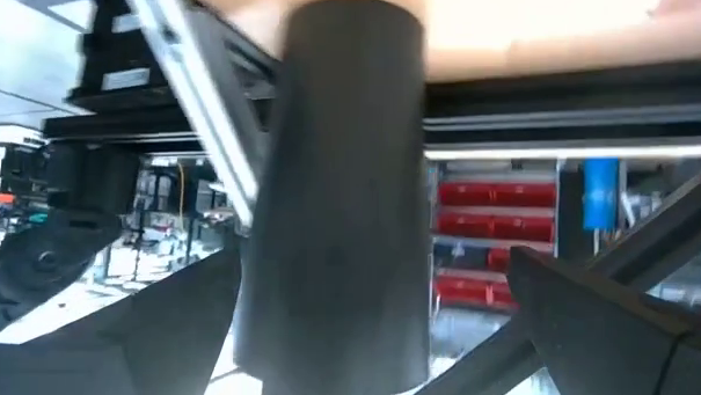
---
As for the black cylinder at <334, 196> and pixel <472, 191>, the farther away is pixel <472, 191>.
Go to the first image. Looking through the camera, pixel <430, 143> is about 24.4 cm away.
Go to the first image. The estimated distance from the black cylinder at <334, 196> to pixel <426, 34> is 7.9 cm.
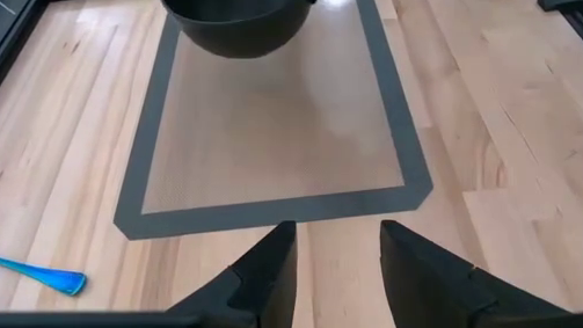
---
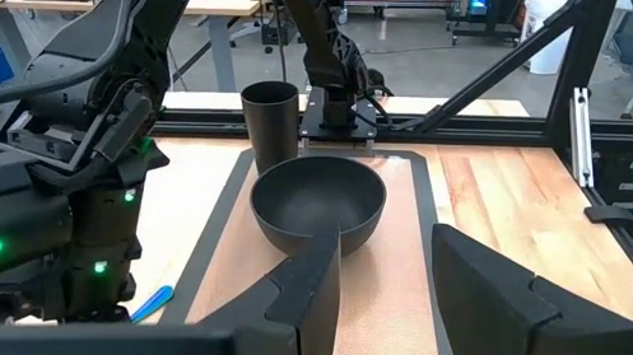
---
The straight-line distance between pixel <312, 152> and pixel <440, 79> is 272.3 cm.
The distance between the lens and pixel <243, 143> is 70.4 cm.
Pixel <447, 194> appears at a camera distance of 56.8 cm.
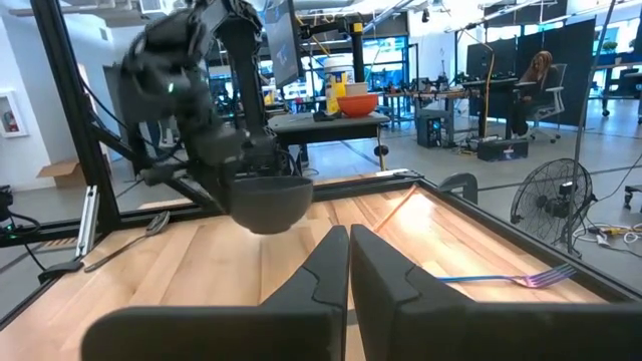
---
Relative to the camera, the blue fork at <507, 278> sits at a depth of 41.5 cm.
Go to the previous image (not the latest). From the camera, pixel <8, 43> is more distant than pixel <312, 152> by 182.7 cm.
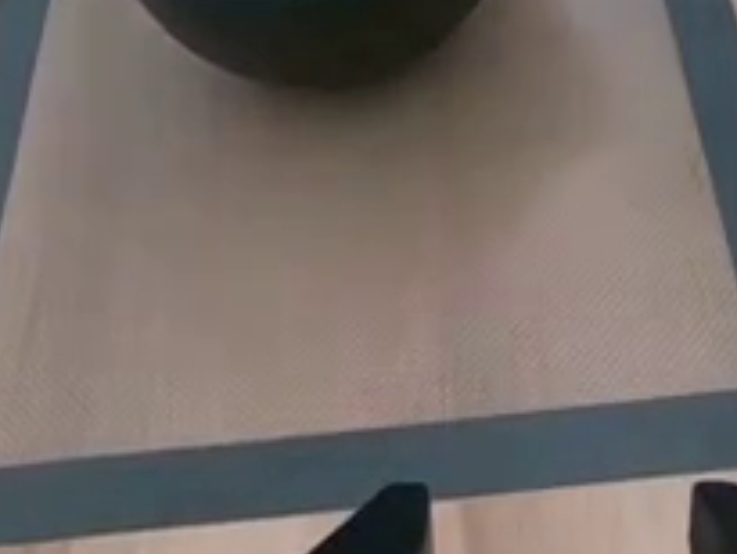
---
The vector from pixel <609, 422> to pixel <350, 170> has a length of 13.5 cm.
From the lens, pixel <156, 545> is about 33.3 cm away.
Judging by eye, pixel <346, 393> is 35.4 cm from the camera.
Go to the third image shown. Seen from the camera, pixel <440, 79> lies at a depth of 311.5 cm.
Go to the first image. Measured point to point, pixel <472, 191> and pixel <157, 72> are 432.7 cm apart.
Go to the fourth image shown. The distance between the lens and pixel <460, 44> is 502.8 cm.
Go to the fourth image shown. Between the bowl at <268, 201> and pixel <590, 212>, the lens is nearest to the bowl at <268, 201>.
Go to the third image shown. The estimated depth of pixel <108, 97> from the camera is 27.1 cm.
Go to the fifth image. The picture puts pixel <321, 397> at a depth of 35.5 cm.
